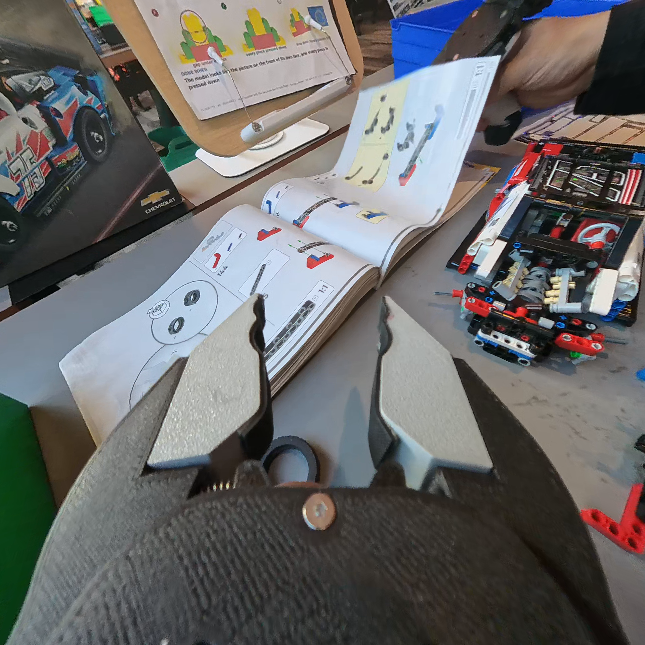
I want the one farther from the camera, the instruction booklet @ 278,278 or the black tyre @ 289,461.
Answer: instruction booklet
